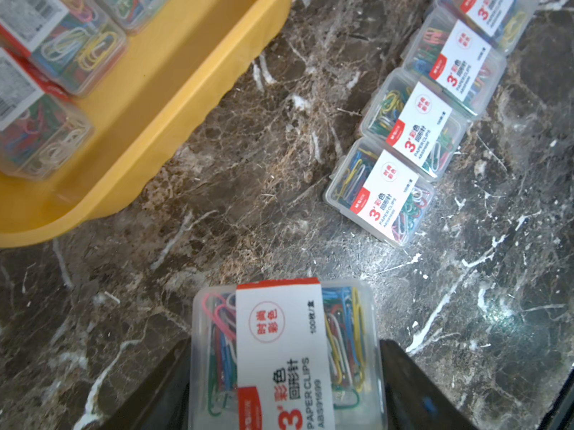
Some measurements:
### From where this photo was taken, how far away is the clip box at pixel [280, 353]?
1) 12.2 cm
2) 17.5 cm
3) 5.9 cm
4) 8.5 cm
4

### Quick one: depth of the spot at [442, 80]?
1) 17.3 cm
2) 57.6 cm
3) 31.6 cm
4) 9.5 cm
1

### the depth at the spot at [424, 170]?
1) 17.5 cm
2) 32.2 cm
1

### From where this photo was taken, how far away is the spot at [222, 219]?
1) 18.0 cm
2) 9.1 cm
3) 2.3 cm
4) 4.6 cm
1

### Tell me the distance between the camera and the spot at [342, 229].
1) 11.2 cm
2) 6.5 cm
3) 19.4 cm
3

### Tell me how far into the scene the spot at [395, 239] sits, measured from the camera.
1) 62.2 cm
2) 17.5 cm
3) 33.0 cm
2

